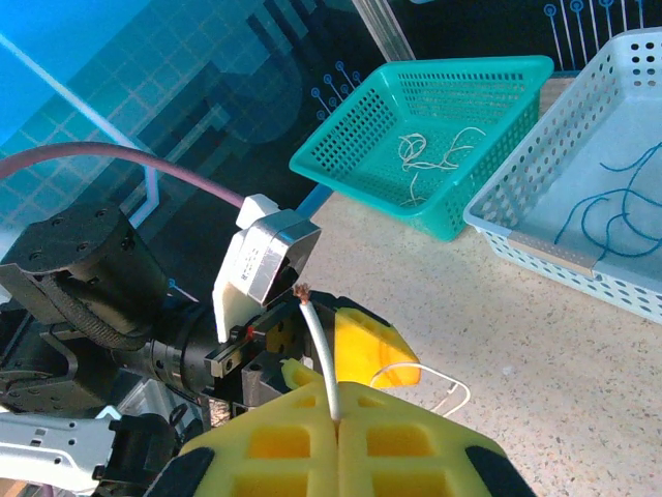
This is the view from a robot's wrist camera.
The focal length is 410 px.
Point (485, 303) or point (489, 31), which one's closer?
Point (485, 303).
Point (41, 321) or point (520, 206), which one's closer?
Point (41, 321).
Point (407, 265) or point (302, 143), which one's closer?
Point (407, 265).
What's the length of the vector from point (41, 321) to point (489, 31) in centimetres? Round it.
72 cm.
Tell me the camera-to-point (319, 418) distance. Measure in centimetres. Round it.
7 cm.
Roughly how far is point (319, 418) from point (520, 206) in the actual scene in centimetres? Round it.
46 cm.
